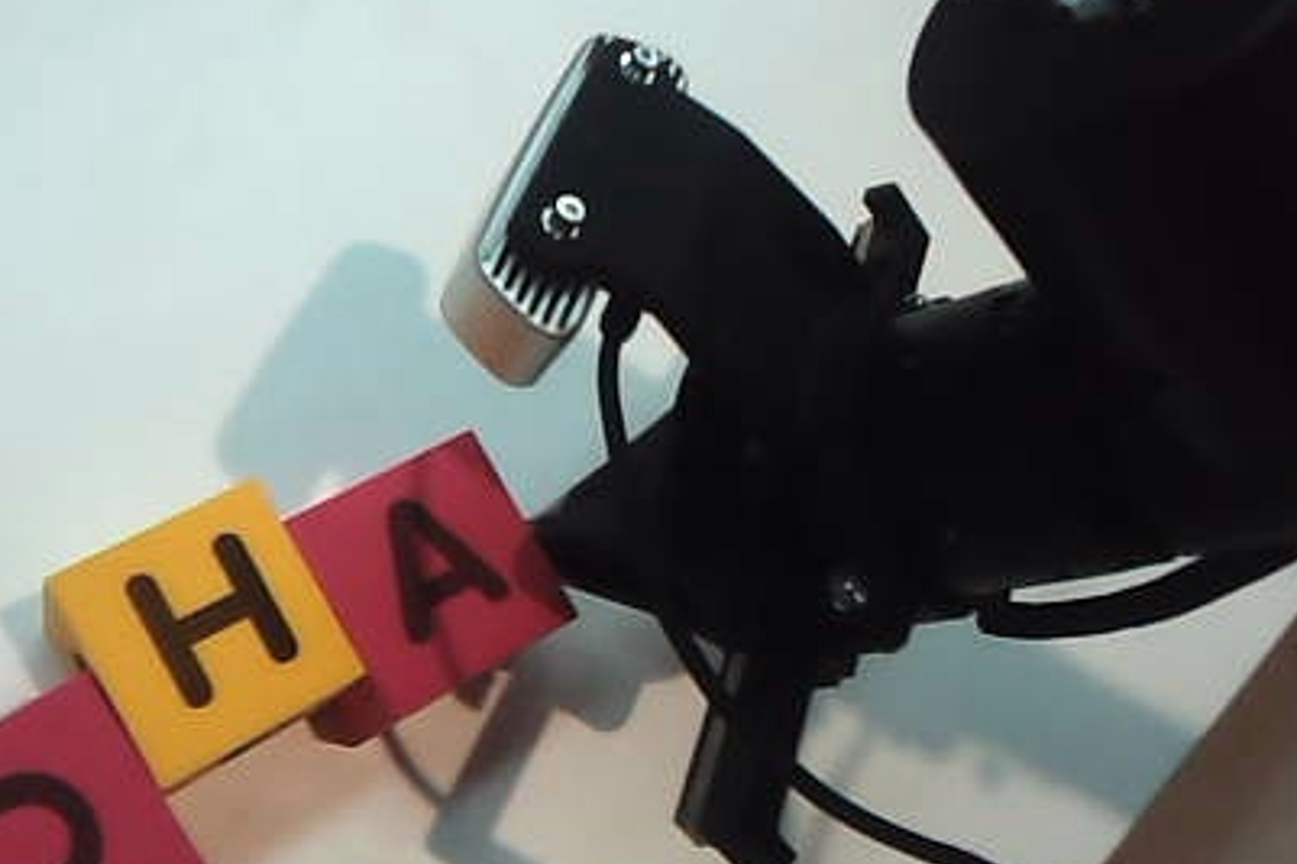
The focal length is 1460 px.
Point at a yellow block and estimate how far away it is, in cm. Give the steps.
Position in the image: (202, 626)
Edge pixels: (104, 686), (310, 570)
Apparent size = √((310 - 104)² + (686 - 570)²) = 236 px
Actual size ≈ 4.9 cm
Distance from the camera = focal length × actual size / apparent size = 1460 × 4.9 / 236 = 30.3 cm
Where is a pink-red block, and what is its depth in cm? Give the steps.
Position in the image: (425, 554)
Edge pixels: (346, 490), (455, 685)
Apparent size = √((455 - 346)² + (685 - 490)²) = 223 px
Actual size ≈ 5.0 cm
Distance from the camera = focal length × actual size / apparent size = 1460 × 5.0 / 223 = 32.7 cm
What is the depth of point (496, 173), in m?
0.42
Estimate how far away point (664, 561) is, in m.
0.29
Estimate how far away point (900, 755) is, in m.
0.41
